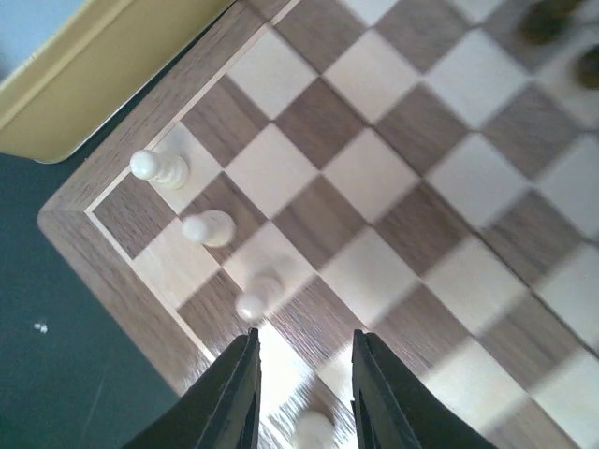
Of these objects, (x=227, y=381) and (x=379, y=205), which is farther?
(x=379, y=205)

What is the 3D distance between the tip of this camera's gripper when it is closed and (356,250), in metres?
0.066

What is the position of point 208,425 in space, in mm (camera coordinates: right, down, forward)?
(-13, 30, 54)

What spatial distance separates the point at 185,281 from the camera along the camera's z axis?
0.539ft

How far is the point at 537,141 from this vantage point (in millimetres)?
144

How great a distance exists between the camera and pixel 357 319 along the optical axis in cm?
15.3

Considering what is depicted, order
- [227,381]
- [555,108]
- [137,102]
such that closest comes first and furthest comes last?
1. [227,381]
2. [555,108]
3. [137,102]

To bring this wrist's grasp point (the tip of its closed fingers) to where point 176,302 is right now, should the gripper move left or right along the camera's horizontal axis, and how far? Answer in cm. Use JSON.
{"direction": "left", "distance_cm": 5.7}

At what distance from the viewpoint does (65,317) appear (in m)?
0.200

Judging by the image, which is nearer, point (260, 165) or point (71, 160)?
point (260, 165)

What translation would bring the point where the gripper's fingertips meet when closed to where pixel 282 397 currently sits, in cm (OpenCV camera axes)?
(-0.9, 4.1, 6.2)

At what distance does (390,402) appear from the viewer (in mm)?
60

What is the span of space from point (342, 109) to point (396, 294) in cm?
8.0

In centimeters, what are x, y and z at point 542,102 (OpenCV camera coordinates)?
(9.8, -4.9, 14.4)

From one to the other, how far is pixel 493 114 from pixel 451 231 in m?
0.050

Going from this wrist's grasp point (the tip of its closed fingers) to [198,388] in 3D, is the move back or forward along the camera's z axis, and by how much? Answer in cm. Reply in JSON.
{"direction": "back", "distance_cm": 3.2}

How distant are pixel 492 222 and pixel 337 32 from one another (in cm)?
10.2

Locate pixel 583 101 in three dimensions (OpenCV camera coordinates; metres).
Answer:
(0.113, -0.049, 0.142)

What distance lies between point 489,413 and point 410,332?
0.145 feet

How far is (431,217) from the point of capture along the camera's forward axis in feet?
0.488

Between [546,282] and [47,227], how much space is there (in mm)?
221

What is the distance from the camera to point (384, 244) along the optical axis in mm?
152

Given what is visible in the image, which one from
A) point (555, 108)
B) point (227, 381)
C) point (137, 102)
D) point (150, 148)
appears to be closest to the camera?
point (227, 381)

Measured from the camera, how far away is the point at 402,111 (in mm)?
151

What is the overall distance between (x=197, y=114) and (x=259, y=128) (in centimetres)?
2.9

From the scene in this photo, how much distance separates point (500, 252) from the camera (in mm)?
145
